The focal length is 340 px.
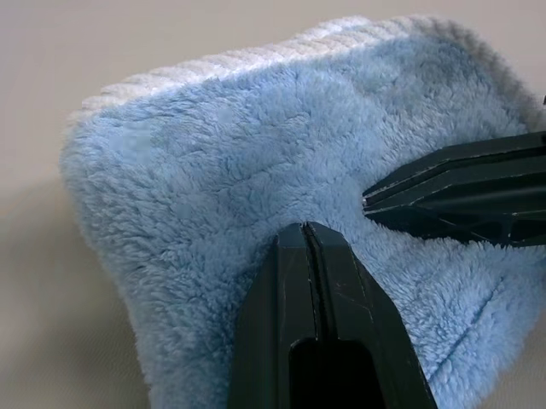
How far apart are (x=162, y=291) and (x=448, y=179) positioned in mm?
87

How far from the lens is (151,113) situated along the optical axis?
0.102m

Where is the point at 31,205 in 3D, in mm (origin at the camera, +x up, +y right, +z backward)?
(0, -85, -117)

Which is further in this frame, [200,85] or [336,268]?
[200,85]

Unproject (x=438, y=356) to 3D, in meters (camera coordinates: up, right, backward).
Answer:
(-0.038, 0.042, -0.084)

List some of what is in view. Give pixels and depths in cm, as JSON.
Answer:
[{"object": "towel", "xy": [222, 170], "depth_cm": 10.0}]

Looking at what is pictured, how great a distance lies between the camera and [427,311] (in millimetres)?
91

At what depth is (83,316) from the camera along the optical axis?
0.308ft

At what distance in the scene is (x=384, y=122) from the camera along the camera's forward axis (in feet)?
0.413

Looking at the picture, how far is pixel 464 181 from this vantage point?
0.328ft

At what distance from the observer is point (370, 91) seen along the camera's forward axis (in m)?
0.130

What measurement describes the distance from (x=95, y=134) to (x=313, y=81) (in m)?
0.076

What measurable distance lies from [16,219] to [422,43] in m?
0.164

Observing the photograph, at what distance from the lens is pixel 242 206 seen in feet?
0.318

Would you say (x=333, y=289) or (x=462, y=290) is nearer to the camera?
(x=333, y=289)

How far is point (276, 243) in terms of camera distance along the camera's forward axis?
8.4 centimetres

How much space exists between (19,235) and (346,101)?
0.123 metres
